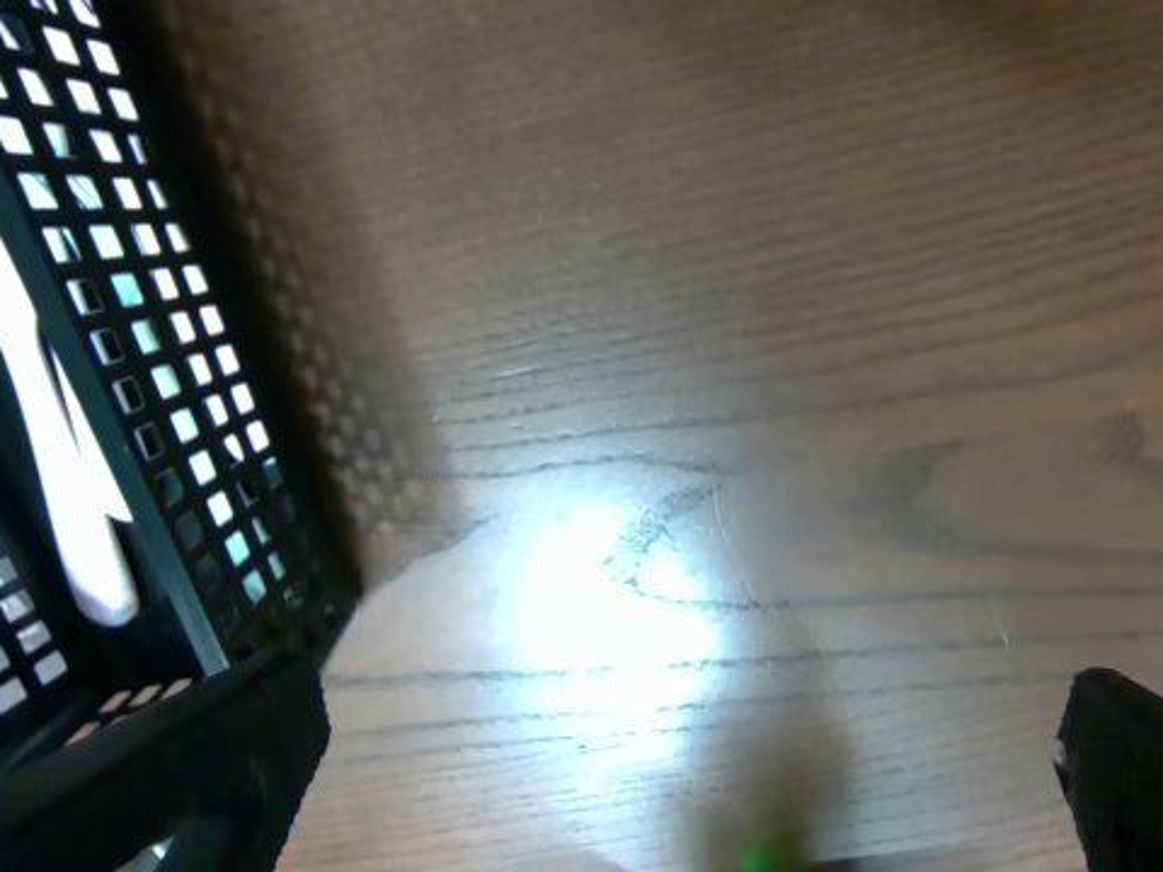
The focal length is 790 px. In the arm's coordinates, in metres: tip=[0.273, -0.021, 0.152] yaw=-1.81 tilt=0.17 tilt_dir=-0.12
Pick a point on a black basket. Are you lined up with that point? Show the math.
Black basket: pixel (44, 105)
Where the gripper would land: (698, 407)
Offset right in the picture ~ -0.154 m
Offset up in the picture ~ 0.085 m
Picture right, in the arm's axes = (cos(yaw), sin(yaw)) = (cos(-1.81), sin(-1.81)) = (-0.237, -0.972)
Picture up, in the arm's axes = (-sin(yaw), cos(yaw)) = (0.972, -0.237)
Move = offset right * picture right + offset up * picture up = -0.154 * (-0.237, -0.972) + 0.085 * (0.972, -0.237) = (0.119, 0.130) m
Target = tip + move = (0.273, -0.021) + (0.119, 0.130) = (0.392, 0.109) m
Length of the move = sqrt(0.119**2 + 0.130**2) = 0.176 m
Lined up (within 0.02 m)? 0.176 >= 0.02, so no
